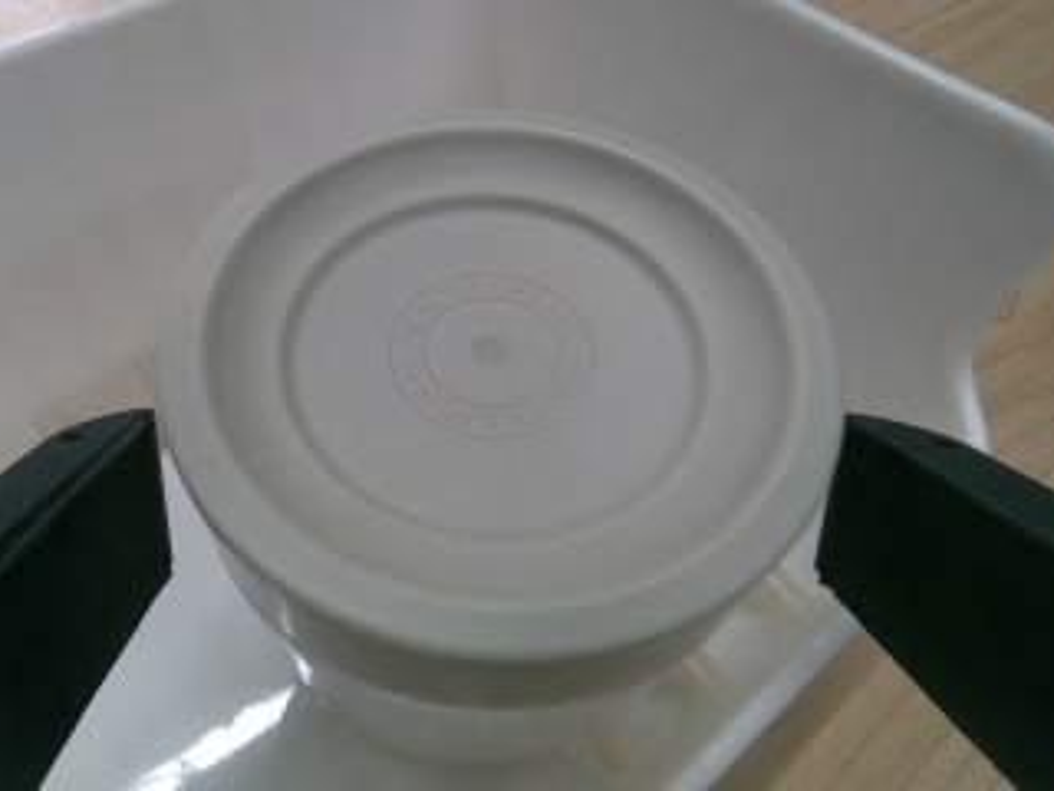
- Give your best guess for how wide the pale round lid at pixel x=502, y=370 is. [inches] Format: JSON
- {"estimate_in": 3}
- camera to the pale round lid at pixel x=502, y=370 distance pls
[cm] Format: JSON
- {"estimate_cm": 8}
